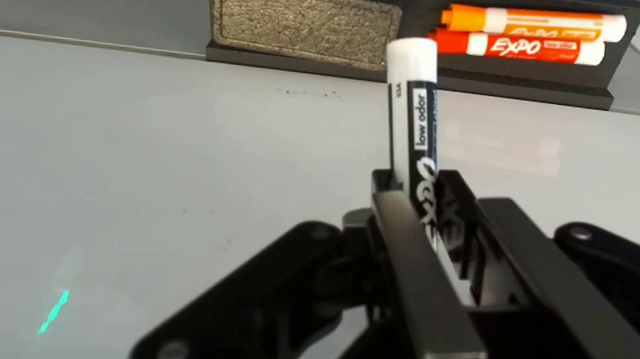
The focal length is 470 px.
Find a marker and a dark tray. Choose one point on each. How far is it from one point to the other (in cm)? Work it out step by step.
Marker: pixel (557, 25), depth ~ 32.0 cm
Dark tray: pixel (537, 81), depth ~ 35.7 cm
Gap in the image plane ~ 3.4 cm
Depth gap = 35.7 - 32.0 = 3.7 cm
Distance = sqrt(gap in the image plane**2 + depth gap**2) = sqrt(3.4**2 + 3.7**2) = 5.0 cm
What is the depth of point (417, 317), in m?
0.081
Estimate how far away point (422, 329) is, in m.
0.077
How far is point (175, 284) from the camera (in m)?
0.190
